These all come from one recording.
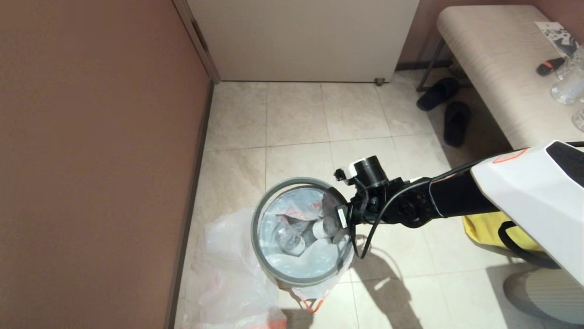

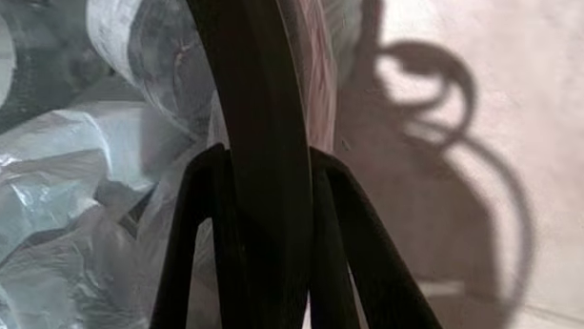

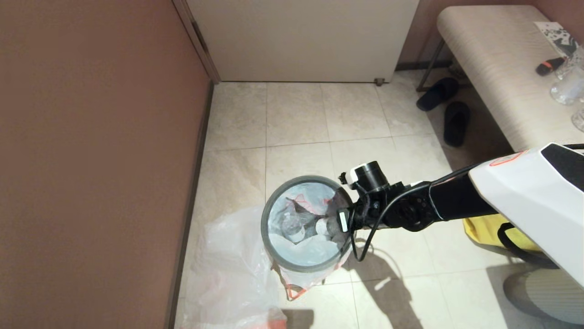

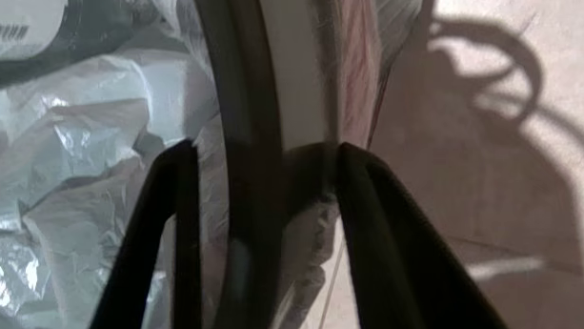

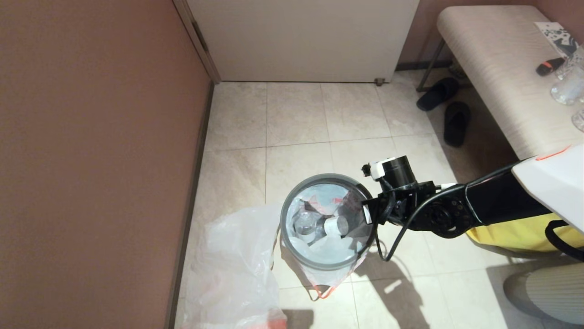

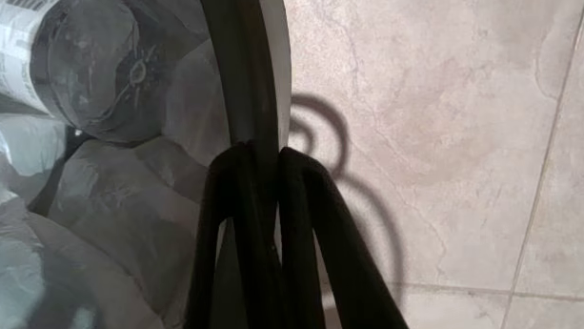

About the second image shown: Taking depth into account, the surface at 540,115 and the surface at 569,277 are 12.6 centimeters apart.
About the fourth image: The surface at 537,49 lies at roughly 40.5 centimeters from the camera.
